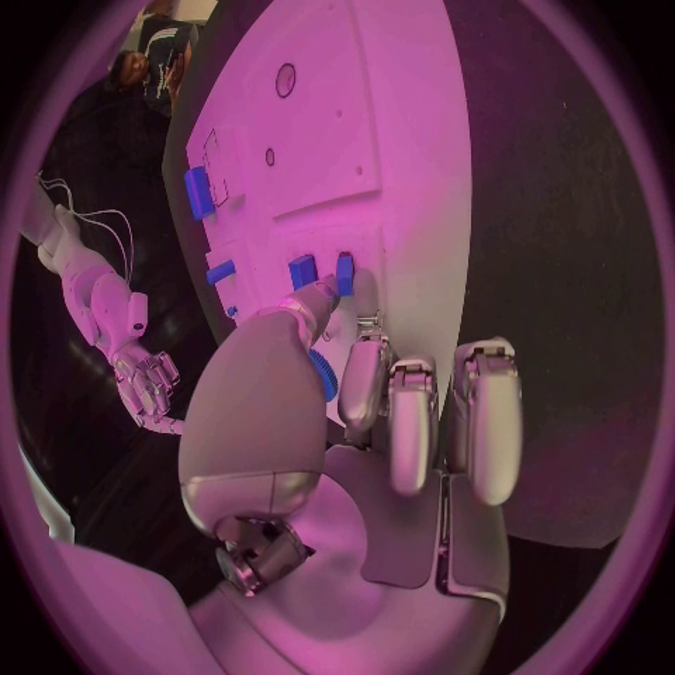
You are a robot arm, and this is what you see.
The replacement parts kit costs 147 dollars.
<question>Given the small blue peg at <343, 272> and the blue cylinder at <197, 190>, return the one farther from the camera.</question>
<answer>blue cylinder</answer>
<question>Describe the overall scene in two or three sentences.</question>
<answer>A large metallic robot hand reaches over a pale surface tinted pink, where several small blue parts lie near a raised board with round holes. Another robotic arm and hand is visible on the left against a dark background. A person in a dark top can be seen in the upper left corner.</answer>
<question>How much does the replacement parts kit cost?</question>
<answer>147 dollars</answer>
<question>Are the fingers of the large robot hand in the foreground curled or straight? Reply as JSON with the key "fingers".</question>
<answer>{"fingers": "curled"}</answer>
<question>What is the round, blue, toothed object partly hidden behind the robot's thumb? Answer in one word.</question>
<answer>Gear</answer>
